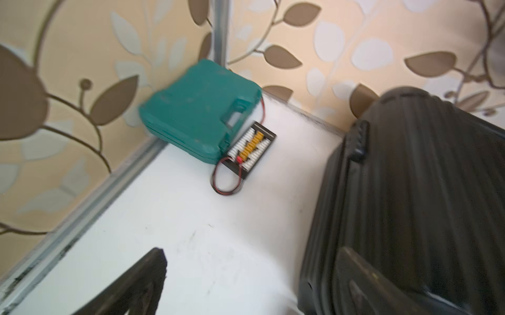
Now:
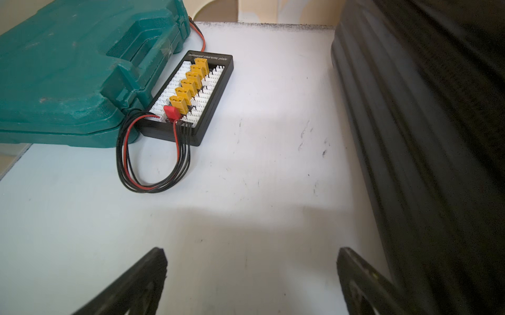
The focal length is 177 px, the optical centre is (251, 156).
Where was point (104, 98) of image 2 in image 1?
[219, 149]
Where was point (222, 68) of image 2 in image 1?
[269, 141]
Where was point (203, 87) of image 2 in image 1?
[256, 149]
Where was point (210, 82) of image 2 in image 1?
[260, 147]
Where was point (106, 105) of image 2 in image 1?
[218, 151]
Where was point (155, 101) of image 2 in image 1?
[232, 148]
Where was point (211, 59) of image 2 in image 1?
[265, 133]
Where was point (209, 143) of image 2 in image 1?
[251, 182]
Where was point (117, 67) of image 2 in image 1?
[226, 133]
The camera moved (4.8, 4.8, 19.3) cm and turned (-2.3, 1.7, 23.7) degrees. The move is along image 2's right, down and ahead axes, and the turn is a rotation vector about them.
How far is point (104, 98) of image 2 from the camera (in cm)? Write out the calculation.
Same point in image 1: (219, 149)
Lens distortion: small
With the camera's turn undone = (219, 149) rotated by (2.3, -1.7, -23.7) degrees = (212, 157)
Shift in x = 212 - 104 = 108 px
Pixels from centre = 212 - 251 = -39 px
Depth = (focal length * move right - pixels from centre * move ahead) / shift = (177 * 4.8 - (-39) * 19.3) / 108 = (849.6 - (-752.7)) / 108 = 1602.3 / 108 = 14.8 cm
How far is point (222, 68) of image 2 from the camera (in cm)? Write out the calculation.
Same point in image 1: (269, 141)
Lens distortion: small
With the camera's turn undone = (269, 141) rotated by (2.3, -1.7, -23.7) degrees = (255, 129)
Shift in y = 129 - 68 = 61 px
Pixels from centre = 129 - 156 = -27 px
Depth = (focal length * move down - pixels from centre * move ahead) / shift = (177 * 4.8 - (-27) * 19.3) / 61 = (849.6 - (-521.1)) / 61 = 1370.7 / 61 = 22.5 cm
